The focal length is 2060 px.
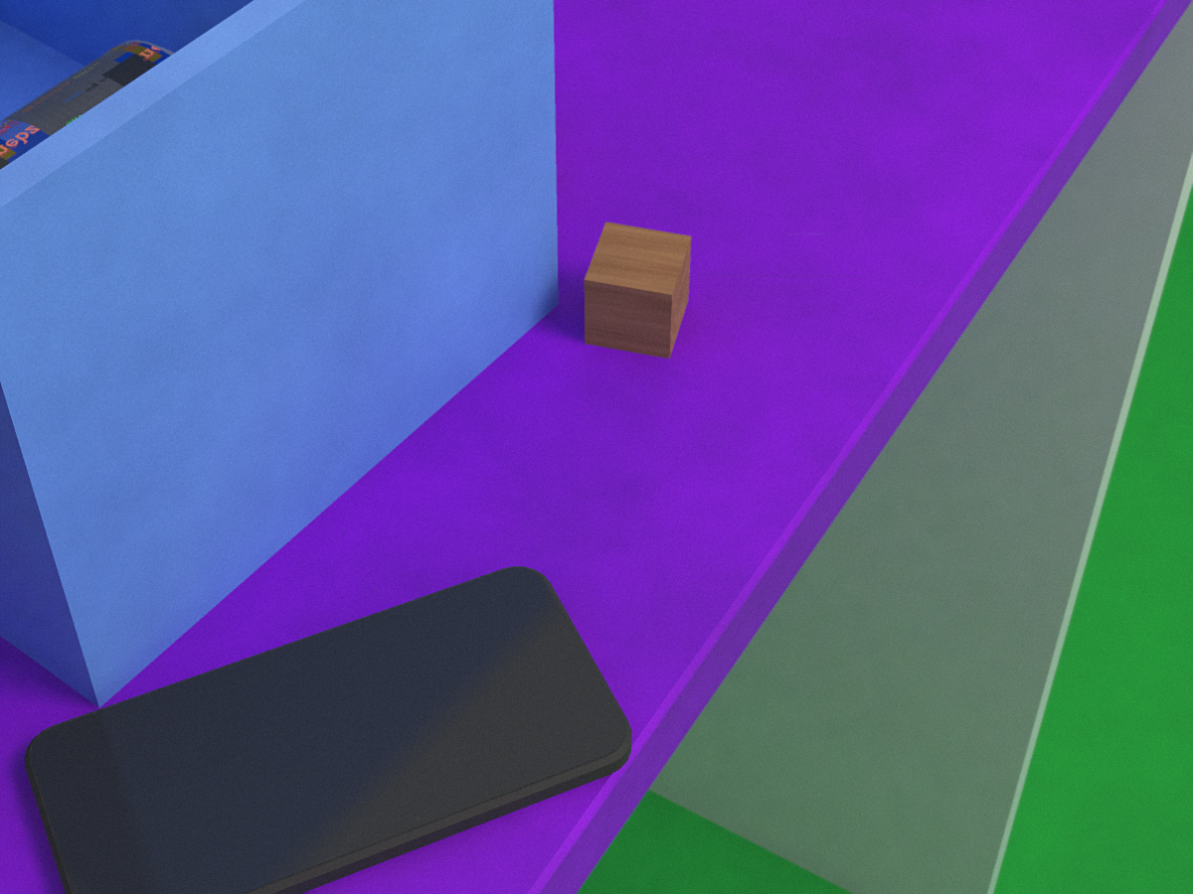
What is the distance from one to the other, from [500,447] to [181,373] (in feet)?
0.427

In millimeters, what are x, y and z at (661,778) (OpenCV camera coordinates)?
(48, 243, 1512)

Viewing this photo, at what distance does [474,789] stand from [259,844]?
0.184 ft

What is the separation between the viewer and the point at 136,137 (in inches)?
18.23

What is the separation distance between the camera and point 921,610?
122.2 cm

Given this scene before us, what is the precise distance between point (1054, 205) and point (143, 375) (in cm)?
57.7

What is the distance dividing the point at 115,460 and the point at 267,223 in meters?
0.070

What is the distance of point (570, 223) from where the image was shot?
691 mm

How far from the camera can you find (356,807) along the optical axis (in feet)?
1.728

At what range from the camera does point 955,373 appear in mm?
1078

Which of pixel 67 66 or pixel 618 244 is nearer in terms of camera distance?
pixel 618 244

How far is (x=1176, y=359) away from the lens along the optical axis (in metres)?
1.838

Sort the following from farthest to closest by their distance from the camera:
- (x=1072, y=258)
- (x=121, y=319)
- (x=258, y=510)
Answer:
(x=1072, y=258) → (x=258, y=510) → (x=121, y=319)

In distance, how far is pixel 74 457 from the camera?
49.8cm

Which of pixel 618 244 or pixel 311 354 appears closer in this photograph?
pixel 311 354

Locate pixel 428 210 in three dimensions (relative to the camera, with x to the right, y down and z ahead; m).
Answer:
(-0.047, -0.066, 0.576)

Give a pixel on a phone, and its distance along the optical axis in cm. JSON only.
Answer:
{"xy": [332, 748], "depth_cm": 53.9}

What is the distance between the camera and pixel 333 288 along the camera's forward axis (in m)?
0.555
